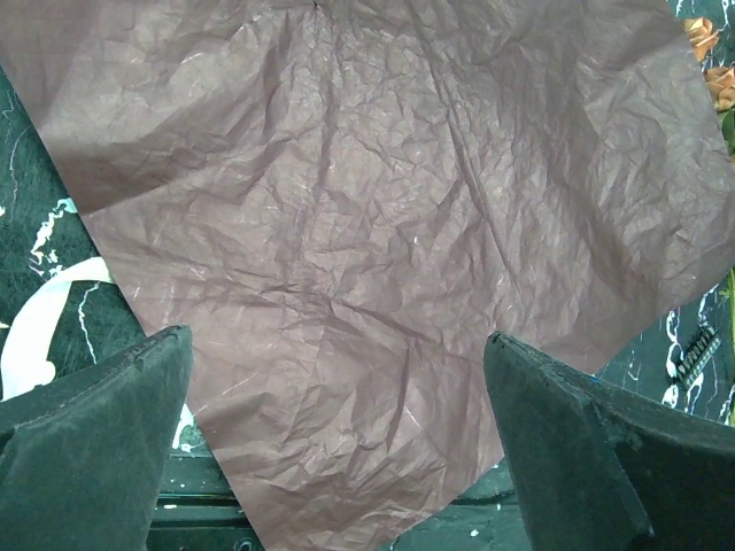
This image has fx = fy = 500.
the paper at pixel x=381, y=178 forward distance from tips along the approach axis (millimetres): 207
the paper at pixel x=381, y=178 left/right from fingers (millimetres; count right as positive): 30
